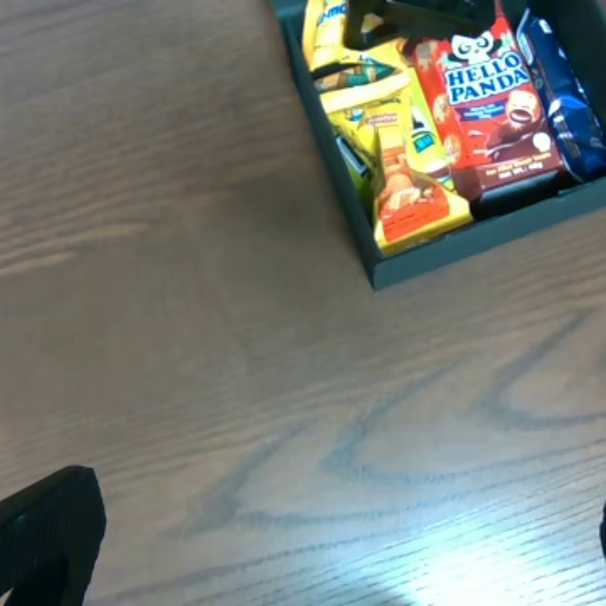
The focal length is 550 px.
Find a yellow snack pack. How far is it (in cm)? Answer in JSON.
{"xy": [345, 68], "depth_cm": 38.6}
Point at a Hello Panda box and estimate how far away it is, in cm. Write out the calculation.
Position in the image: (502, 154)
Edges: (439, 130), (536, 94)
Span in pixels = √((536 − 439)² + (130 − 94)²) = 103 px
Real span ≈ 7.0 cm
Distance = focal length × real span / span in pixels = 550 × 7.0 / 103 = 37.4 cm
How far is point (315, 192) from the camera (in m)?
0.420
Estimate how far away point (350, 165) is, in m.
0.380
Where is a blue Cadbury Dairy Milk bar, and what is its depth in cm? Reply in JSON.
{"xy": [573, 120], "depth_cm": 38.0}
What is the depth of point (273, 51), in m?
0.442
